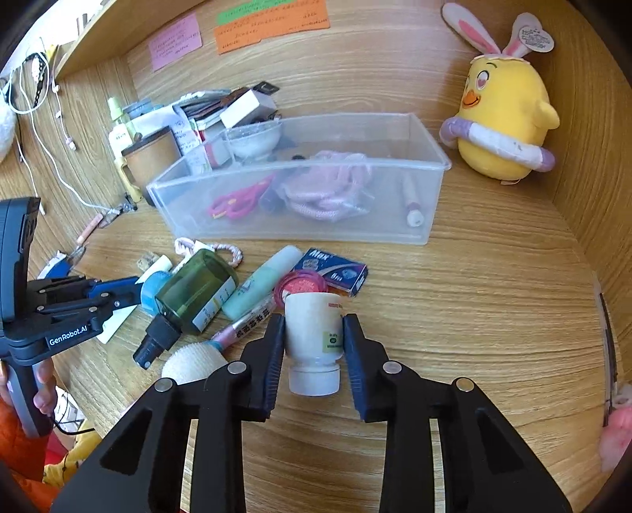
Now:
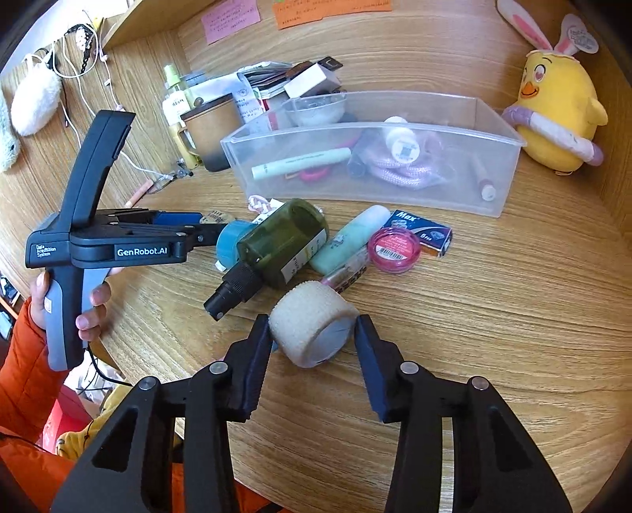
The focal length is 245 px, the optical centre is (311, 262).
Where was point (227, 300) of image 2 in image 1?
[151, 351]
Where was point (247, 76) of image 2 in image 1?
[183, 107]
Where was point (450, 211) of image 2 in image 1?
[369, 243]
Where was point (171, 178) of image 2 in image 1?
[118, 212]
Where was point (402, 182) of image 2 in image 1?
[320, 216]
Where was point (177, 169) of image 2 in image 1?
[124, 202]
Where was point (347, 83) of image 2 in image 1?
[283, 107]
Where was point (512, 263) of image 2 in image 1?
[436, 296]
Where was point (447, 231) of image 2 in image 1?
[361, 268]
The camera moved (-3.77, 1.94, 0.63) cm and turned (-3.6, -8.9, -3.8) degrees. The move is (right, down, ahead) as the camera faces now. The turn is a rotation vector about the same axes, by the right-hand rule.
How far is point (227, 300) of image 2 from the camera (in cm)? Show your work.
Same point in image 1: (151, 351)
Lens distortion: too large to triangulate
Depth ≈ 13.6 cm
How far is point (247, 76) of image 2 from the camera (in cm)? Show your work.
Same point in image 1: (183, 107)
Lens distortion: too large to triangulate
Depth ≈ 28.8 cm
